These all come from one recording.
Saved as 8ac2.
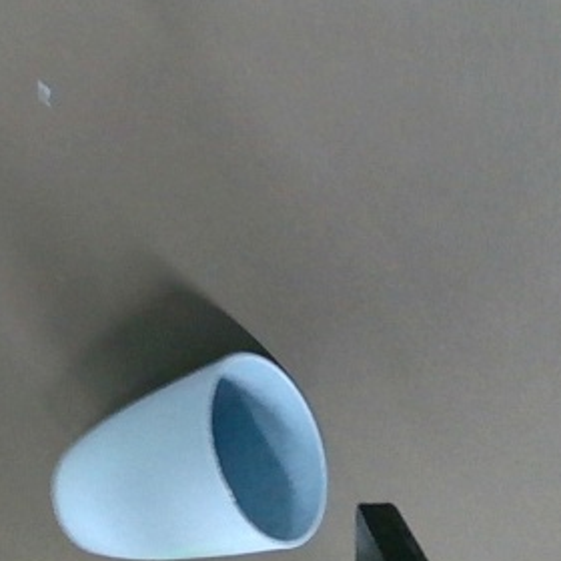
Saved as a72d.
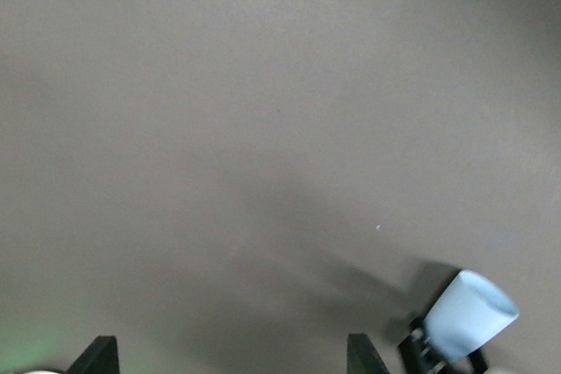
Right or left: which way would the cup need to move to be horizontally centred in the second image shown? left
